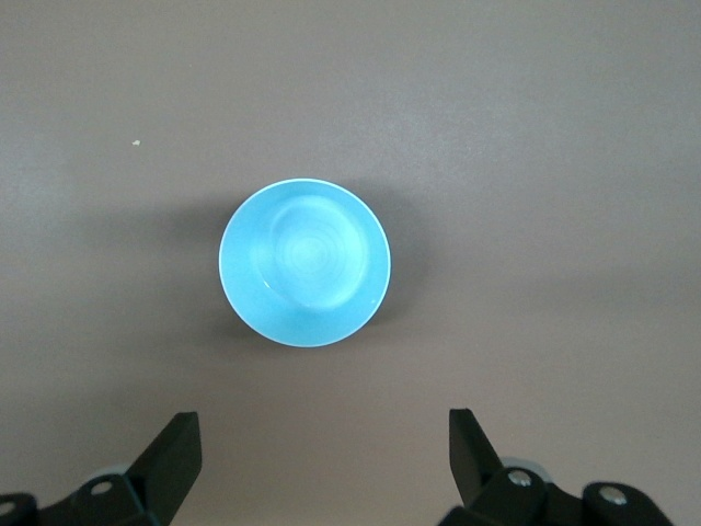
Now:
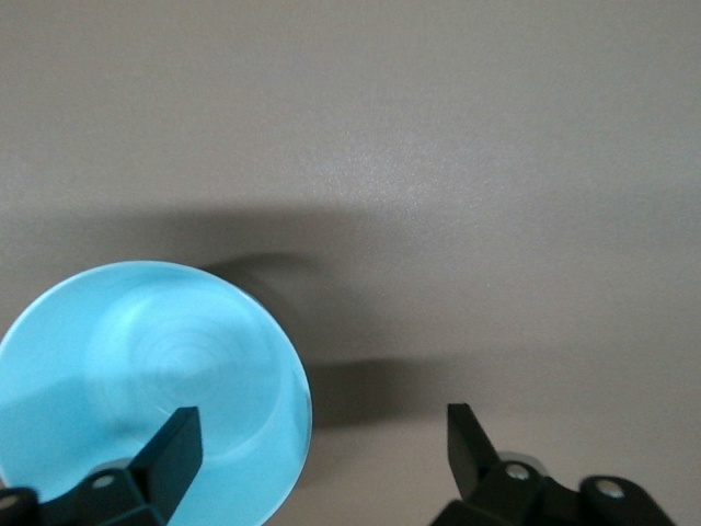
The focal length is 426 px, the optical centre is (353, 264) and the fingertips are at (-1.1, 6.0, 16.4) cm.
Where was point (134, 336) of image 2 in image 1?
[277, 232]
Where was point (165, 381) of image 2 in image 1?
[296, 259]
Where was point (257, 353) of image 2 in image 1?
[351, 240]
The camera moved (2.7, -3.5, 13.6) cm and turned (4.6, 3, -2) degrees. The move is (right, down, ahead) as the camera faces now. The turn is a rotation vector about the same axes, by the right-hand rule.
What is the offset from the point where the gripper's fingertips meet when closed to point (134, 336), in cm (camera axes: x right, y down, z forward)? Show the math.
Same point in image 1: (277, 232)
Lens distortion: small
With the camera's turn undone = (277, 232) rotated by (-4.6, -3, 2) degrees = (255, 263)
Shift in x = 255 − 134 = 121 px
Pixels from centre = 255 − 353 = -98 px
Depth = (focal length × move right − pixels from centre × move ahead) / shift = (426 × 2.7 − (-98) × 13.6) / 121 = (1150.2 − (-1332.8)) / 121 = 2483 / 121 = 20.5 cm
Right of the camera ≈ -10.7 cm
Down from the camera ≈ 3.5 cm
Offset = (right, down, depth) − fingertips = (-10.7, 3.5, 20.5) − (-1.1, 6.0, 16.4) = (-9.6, -2.5, 4.1) cm
Between the fingers? no
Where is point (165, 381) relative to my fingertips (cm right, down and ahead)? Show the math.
Same point in image 1: (296, 259)
Lens distortion: small
With the camera's turn undone = (296, 259) rotated by (-4.6, -3, 2) degrees = (273, 291)
Shift in x = 273 − 165 = 108 px
Pixels from centre = 273 − 353 = -80 px
Depth = (focal length × move right − pixels from centre × move ahead) / shift = (426 × 2.7 − (-80) × 13.6) / 108 = (1150.2 − (-1088)) / 108 = 2238.2 / 108 = 20.7 cm
Right of the camera = (x − centre x) × depth / focal length = (165 − 353) × 20.7 / 426 = -9.1 cm
Down from the camera = (y − centre y) × depth / focal length = (381 − 264) × 20.7 / 426 = 5.7 cm
Offset = (right, down, depth) − fingertips = (-9.1, 5.7, 20.7) − (-1.1, 6.0, 16.4) = (-8.0, -0.3, 4.3) cm
Between the fingers? no
